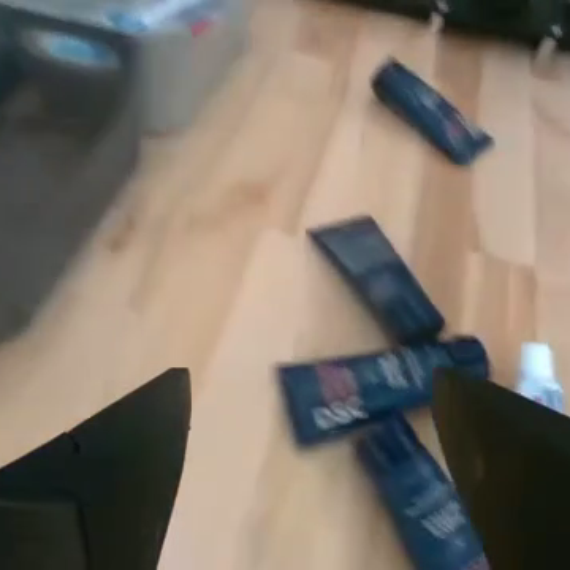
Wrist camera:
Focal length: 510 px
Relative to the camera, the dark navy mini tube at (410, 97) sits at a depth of 40 cm.
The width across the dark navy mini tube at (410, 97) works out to 3 cm.
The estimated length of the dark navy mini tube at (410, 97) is 11 cm.
